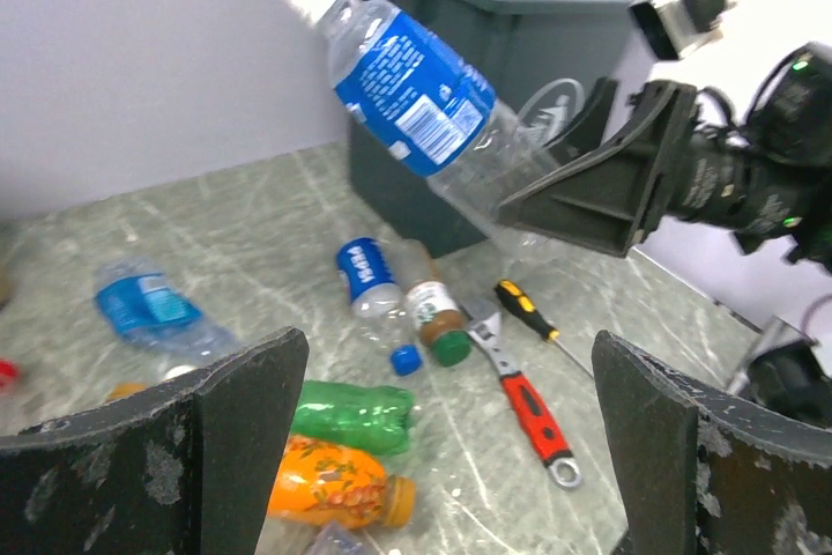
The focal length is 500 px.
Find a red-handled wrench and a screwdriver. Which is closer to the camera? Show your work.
Red-handled wrench: at (539, 424), depth ≈ 51.5 cm
Screwdriver: at (511, 295), depth ≈ 63.2 cm
Compare the depths: 51.5 < 63.2
Closer to the camera: red-handled wrench
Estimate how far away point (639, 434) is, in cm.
10.9
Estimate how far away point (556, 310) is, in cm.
66.9
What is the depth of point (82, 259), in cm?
55.8
